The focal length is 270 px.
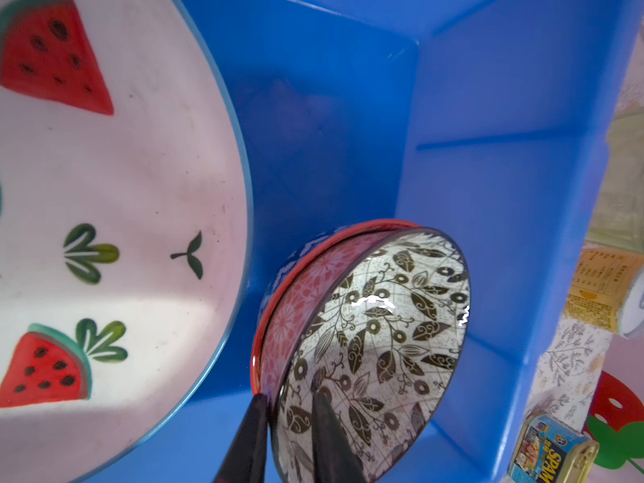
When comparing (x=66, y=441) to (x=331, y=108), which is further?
(x=331, y=108)

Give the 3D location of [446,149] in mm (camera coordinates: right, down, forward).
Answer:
(70, -49, 168)

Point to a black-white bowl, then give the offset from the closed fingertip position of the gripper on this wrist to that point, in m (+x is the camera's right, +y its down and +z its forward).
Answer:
(385, 317), offset (0.048, -0.013, 0.071)

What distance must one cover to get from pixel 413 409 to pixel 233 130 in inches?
6.19

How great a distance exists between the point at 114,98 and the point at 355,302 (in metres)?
0.141

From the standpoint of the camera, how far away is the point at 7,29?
0.076 m

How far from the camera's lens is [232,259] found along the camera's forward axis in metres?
0.110

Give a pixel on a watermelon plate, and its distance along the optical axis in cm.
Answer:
(83, 187), 9.1 cm

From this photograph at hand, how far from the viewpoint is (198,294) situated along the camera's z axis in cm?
11.2

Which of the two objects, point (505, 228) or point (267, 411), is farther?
point (505, 228)

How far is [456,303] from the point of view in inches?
5.66

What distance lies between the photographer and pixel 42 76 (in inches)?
3.19

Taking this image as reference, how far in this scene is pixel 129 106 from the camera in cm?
9.2

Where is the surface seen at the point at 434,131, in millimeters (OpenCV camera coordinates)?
(66, -61, 175)

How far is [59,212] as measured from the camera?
89 millimetres

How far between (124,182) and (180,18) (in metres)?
0.055

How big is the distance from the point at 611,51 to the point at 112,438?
23.7cm

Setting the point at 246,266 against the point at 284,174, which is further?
the point at 284,174

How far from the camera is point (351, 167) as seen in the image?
0.178m
